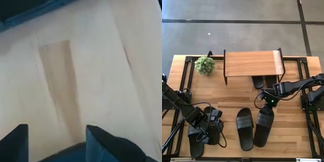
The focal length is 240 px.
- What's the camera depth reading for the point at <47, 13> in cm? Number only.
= 25.2
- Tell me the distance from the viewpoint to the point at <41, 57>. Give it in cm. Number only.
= 24.5
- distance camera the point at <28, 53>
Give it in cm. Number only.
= 24.3
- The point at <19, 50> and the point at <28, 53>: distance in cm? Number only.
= 1.0
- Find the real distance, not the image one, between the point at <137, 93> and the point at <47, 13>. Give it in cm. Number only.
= 12.2
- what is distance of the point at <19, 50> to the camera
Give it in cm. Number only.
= 24.1
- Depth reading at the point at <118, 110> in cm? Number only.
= 25.0
